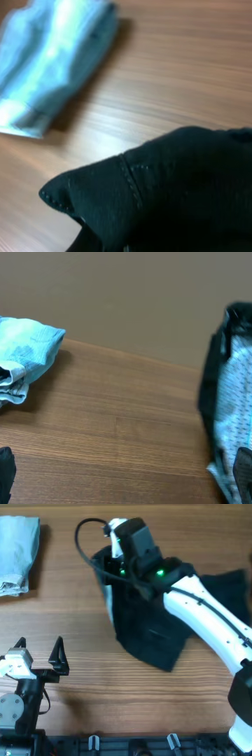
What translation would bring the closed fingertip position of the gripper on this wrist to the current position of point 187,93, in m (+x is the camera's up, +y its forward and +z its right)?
(0.080, 0.224, 0.089)

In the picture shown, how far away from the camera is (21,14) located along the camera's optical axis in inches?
17.99

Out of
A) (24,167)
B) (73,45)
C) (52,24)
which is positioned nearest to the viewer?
(73,45)

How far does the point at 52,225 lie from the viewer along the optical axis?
32.7cm

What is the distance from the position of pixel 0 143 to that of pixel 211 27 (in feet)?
1.350

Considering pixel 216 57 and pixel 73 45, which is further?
pixel 73 45

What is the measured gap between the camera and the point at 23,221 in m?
0.346

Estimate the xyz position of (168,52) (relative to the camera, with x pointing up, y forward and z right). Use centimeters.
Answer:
(11.2, 35.0, 6.5)

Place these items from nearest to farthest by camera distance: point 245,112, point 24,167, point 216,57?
point 245,112
point 216,57
point 24,167

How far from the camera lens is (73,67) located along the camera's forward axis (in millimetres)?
345

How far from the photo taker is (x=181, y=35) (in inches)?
13.83

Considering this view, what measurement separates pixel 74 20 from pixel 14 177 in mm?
281

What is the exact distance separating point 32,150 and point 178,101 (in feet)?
0.832

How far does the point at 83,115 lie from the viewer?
369mm

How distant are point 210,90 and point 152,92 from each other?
0.260 feet

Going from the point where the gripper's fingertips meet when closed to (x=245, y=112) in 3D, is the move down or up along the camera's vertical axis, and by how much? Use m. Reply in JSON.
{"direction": "up", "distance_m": 0.051}

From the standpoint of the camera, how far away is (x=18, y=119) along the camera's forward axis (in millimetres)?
313

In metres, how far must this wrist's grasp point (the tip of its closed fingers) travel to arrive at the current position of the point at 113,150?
0.237

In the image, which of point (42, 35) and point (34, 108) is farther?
point (42, 35)

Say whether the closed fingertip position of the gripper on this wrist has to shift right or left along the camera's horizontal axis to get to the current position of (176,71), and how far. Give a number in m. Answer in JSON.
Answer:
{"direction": "right", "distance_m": 0.077}

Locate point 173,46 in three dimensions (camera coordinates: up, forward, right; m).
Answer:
(0.122, 0.351, 0.073)

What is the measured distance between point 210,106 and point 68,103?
229 mm

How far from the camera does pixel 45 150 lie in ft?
1.228

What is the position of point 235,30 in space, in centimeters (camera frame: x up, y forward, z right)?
(13.4, 32.2, 15.4)

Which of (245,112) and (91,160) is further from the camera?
(91,160)

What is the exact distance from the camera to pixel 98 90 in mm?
375

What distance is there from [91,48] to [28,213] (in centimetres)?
27.9
